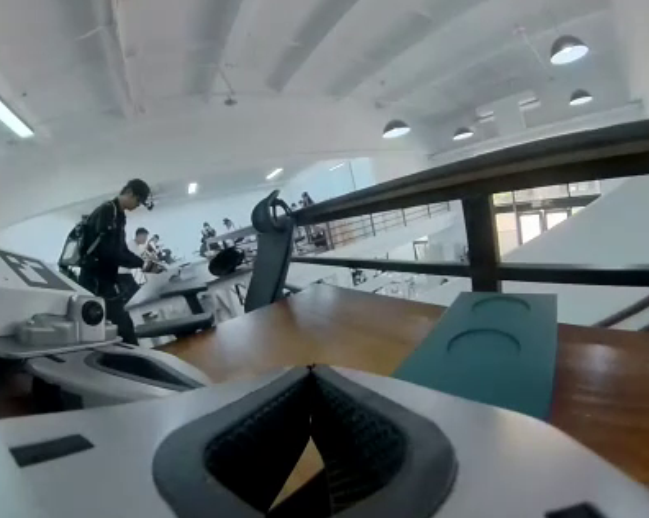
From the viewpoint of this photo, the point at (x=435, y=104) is 4.80 metres away.
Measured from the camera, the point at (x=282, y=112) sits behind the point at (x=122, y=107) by 1.38 metres.
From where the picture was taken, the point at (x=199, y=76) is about 2.84 metres away.
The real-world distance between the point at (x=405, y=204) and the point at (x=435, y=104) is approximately 5.90 metres.
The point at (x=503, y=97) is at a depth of 3.81 metres.
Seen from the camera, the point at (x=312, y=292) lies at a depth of 0.76 metres.
